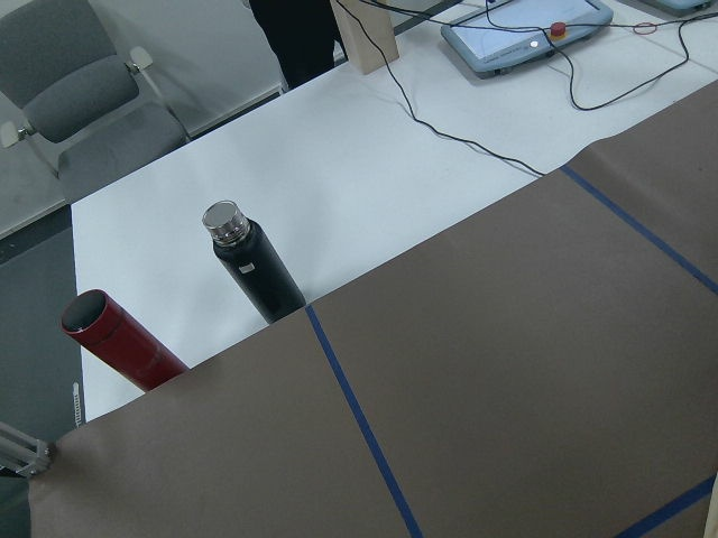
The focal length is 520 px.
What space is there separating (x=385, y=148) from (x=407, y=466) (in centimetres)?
65.1

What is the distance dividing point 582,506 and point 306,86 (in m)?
1.046

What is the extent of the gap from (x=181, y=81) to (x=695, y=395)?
2.242 m

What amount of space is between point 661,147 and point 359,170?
502mm

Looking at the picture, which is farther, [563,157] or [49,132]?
[49,132]

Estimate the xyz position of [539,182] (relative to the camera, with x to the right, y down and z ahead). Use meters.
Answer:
(0.246, -0.123, 0.715)

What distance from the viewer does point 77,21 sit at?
185.3 centimetres

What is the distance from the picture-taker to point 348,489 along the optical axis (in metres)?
0.537

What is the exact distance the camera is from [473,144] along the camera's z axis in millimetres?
954

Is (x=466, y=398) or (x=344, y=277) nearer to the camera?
(x=466, y=398)

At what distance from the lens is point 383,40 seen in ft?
3.755

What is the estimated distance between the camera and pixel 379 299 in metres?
0.670

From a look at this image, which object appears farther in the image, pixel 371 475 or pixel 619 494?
pixel 371 475

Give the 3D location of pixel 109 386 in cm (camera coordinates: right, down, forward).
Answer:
(-39.4, 18.0, 82.1)

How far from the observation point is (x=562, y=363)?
0.556 metres

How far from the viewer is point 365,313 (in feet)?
2.176

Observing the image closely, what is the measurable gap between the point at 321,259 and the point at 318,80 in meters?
0.556

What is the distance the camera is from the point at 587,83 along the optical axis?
970mm

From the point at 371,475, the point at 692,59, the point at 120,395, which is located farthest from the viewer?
the point at 692,59

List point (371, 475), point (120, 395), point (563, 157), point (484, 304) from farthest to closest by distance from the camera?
point (563, 157) → point (120, 395) → point (484, 304) → point (371, 475)

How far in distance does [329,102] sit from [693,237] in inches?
31.24

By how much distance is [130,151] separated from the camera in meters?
1.853

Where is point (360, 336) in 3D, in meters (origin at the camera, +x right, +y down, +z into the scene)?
(0.001, 0.080, 0.644)
